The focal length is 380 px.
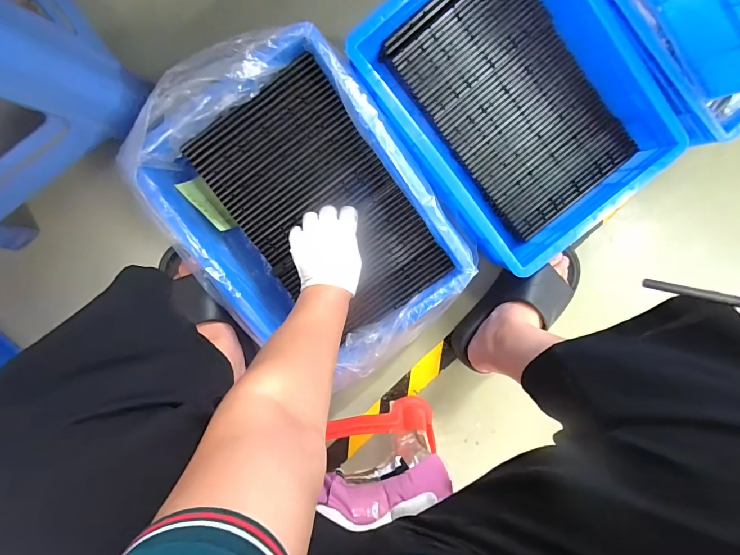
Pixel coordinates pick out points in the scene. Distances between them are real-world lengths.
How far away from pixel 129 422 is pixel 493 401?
57.8cm

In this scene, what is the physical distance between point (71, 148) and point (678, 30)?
2.608ft

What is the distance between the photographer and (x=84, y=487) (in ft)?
0.777

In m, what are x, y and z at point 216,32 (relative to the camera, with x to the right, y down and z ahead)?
(-0.231, -0.368, 0.576)

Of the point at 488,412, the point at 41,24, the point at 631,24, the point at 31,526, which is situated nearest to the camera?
the point at 31,526

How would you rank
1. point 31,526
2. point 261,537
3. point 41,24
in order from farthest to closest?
1. point 41,24
2. point 31,526
3. point 261,537

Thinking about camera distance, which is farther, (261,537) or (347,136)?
(347,136)

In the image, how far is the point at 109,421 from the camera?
0.840 ft

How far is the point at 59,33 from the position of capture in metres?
0.417

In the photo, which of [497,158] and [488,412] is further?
[488,412]

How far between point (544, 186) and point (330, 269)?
1.225ft

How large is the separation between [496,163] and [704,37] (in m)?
0.284

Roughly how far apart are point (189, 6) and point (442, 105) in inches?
15.27

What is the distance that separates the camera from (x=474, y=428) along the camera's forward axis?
69.7 centimetres

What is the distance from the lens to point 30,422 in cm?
22.7

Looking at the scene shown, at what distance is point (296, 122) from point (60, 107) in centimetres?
27.3

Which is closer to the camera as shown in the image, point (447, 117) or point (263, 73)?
point (263, 73)

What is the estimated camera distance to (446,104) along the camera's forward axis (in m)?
0.578

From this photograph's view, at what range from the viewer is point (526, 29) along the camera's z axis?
0.572m

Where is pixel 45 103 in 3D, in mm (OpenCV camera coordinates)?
(-361, -194, 426)

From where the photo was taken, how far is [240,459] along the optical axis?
233 mm

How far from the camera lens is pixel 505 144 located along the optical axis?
1.974ft

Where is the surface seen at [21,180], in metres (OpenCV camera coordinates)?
(-0.415, -0.116, 0.455)
